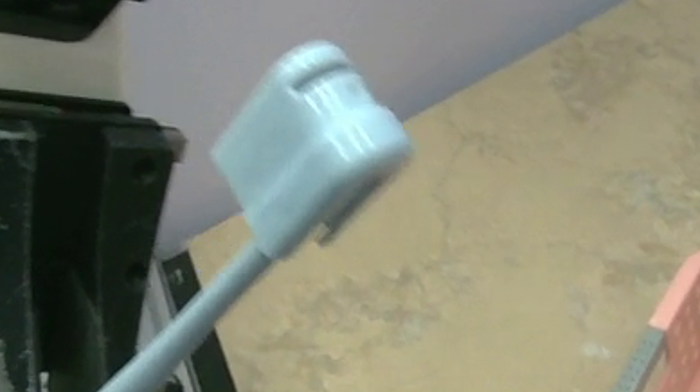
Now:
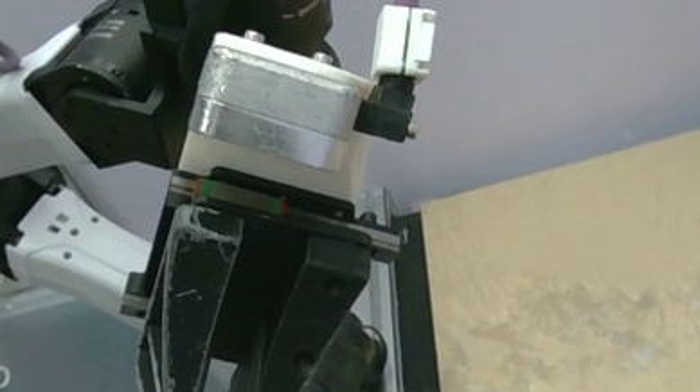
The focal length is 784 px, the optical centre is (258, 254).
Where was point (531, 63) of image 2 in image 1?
[253, 87]
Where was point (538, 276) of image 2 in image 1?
[308, 279]
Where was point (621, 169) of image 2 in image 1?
hidden
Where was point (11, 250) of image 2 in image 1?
out of view
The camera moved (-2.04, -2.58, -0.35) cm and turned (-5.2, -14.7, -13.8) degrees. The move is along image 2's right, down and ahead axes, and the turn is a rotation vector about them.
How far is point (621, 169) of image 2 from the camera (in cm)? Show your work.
Match in image 1: hidden, so can't triangulate
Estimated depth ≈ 70.7 cm
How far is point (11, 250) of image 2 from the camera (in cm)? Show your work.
Match in image 1: out of view, so can't triangulate
Estimated depth ≈ 54.4 cm
